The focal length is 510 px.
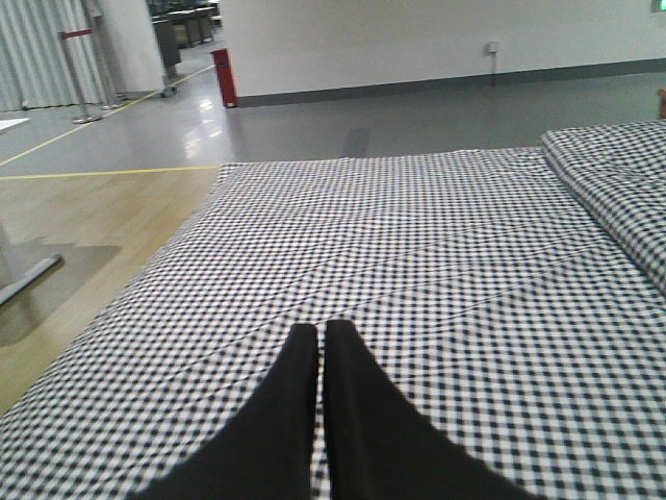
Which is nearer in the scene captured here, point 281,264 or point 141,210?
point 281,264

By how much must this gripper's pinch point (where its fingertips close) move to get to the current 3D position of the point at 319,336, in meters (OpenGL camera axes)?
(-0.001, 0.008, 0.015)

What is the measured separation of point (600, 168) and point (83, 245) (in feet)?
7.669

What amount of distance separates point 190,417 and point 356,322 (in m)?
0.310

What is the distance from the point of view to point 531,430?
25.43 inches

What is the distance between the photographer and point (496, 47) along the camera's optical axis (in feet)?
14.545

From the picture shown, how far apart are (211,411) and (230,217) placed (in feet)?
2.365

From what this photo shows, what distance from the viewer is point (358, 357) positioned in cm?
10.0

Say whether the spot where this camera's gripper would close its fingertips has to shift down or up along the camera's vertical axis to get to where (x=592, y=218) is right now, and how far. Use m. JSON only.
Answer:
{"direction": "up", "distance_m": 0.055}

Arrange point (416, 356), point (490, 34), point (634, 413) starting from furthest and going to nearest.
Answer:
point (490, 34) → point (416, 356) → point (634, 413)

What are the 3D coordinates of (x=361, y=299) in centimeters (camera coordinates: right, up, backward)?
(7.1, -12.9, -95.1)

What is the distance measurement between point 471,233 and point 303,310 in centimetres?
43.0

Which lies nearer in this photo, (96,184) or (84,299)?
(84,299)

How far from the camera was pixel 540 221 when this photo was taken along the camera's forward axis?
3.733 ft

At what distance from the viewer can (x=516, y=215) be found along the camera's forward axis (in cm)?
118.1

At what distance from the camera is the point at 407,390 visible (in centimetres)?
72.9

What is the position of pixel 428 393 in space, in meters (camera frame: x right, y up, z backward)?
(0.145, -0.227, -0.720)

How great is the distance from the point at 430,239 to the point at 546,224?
9.88 inches

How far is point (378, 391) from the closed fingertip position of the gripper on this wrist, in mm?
35

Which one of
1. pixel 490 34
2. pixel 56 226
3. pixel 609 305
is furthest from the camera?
pixel 490 34

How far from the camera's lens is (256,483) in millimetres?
60

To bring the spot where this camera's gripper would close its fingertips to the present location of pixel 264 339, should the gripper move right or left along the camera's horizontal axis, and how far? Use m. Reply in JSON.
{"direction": "left", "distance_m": 0.100}

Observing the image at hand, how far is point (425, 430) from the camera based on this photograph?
7.3cm

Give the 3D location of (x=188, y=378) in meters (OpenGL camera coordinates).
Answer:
(-0.209, -0.232, -0.805)

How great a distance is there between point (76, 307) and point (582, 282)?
186.0cm

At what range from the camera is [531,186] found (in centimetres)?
131.0
